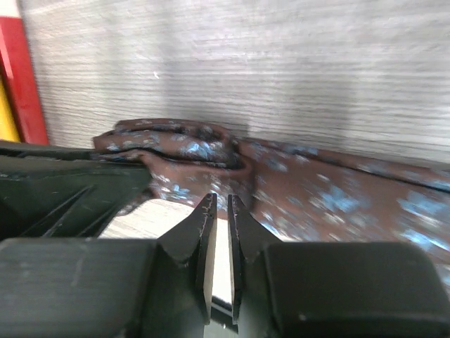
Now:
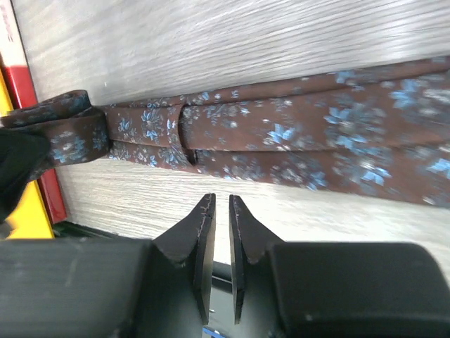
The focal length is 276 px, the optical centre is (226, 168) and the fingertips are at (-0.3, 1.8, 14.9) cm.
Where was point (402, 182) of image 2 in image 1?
out of view
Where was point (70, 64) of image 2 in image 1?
[96, 32]
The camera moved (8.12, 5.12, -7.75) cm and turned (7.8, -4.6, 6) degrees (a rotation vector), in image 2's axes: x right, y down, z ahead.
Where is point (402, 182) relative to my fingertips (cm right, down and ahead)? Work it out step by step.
Match in image 1: out of view, so can't triangulate
Depth by eye ≈ 14.2 cm
Right of the camera = (x - centre x) * depth / focal length = (402 - 226) * 14.2 / 276 = 9.1 cm
Down from the camera = (y - centre y) * depth / focal length = (182 - 168) * 14.2 / 276 = 0.7 cm
From the fingertips = (right, down, depth) - fingertips = (9.1, 0.7, 14.2) - (-0.3, 1.8, 14.9) = (9.4, -1.1, -0.7) cm
Would closing now pinch that exact spot? no
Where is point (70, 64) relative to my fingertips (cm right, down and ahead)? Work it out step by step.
Match in image 1: (96, 32)
Lens distortion: small
Without the rotation = (96, 32) rotated by (-7.8, 4.6, -6) degrees = (118, 91)
Disparity in x = 118 - 70 = 48 px
Pixels from centre = 118 - 226 = -108 px
Depth = (focal length * move right - pixels from centre * move ahead) / disparity = (276 * 8.12 - (-108) * (-7.75)) / 48 = (2241.12 - 837) / 48 = 1404.12 / 48 = 29.3 cm
Right of the camera ≈ -16.7 cm
Down from the camera ≈ -11.2 cm
From the fingertips = (right, down, depth) - fingertips = (-16.7, -11.2, 29.3) - (-0.3, 1.8, 14.9) = (-16.4, -13.0, 14.4) cm
Would closing now pinch that exact spot? no
